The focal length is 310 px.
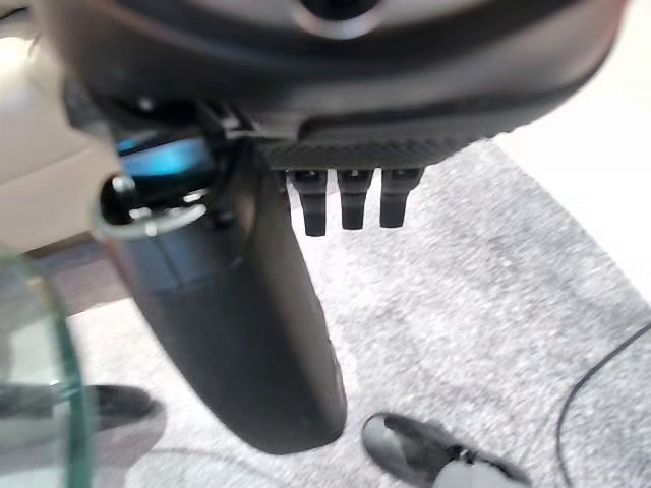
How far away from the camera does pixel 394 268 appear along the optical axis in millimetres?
481

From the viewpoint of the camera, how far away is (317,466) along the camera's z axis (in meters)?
0.38

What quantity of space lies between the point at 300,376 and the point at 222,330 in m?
0.03

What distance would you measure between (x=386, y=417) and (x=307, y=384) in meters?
0.35

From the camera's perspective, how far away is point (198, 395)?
0.07m

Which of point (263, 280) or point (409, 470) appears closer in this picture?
point (263, 280)

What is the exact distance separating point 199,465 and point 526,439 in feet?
1.33

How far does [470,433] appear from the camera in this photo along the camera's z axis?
360 millimetres

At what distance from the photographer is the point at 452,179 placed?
544 mm

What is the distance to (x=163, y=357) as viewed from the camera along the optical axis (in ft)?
1.61

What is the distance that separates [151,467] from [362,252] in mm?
431

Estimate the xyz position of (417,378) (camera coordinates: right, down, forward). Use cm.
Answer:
(12.2, 16.5, 40.1)

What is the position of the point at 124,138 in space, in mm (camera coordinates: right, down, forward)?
(-33, -19, 51)

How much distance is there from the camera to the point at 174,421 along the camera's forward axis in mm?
442

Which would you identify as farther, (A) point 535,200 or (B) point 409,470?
(A) point 535,200

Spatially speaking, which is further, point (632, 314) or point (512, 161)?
point (512, 161)

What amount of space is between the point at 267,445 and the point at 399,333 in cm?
37.0

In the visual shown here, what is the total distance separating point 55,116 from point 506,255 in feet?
2.15

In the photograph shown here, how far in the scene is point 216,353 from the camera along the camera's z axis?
6.6cm

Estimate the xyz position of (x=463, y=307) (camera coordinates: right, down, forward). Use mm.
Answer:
(196, 77, 431)

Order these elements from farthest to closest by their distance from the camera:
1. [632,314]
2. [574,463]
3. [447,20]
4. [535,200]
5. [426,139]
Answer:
[535,200] → [632,314] → [574,463] → [426,139] → [447,20]

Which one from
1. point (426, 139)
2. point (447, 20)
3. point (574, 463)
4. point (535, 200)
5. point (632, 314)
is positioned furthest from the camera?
point (535, 200)

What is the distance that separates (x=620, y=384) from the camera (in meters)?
0.35
